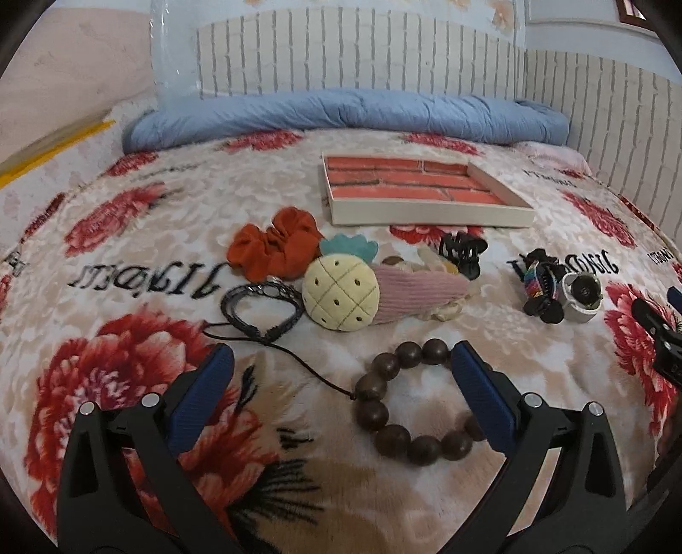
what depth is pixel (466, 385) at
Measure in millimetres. 91 mm.
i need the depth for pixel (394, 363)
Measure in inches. 6.3 in.
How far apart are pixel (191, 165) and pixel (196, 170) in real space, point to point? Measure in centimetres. 7.0 cm.
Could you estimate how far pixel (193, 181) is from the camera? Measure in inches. 18.0 in.
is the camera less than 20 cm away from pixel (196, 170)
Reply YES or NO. NO.
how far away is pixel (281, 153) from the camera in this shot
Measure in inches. 22.7 in.
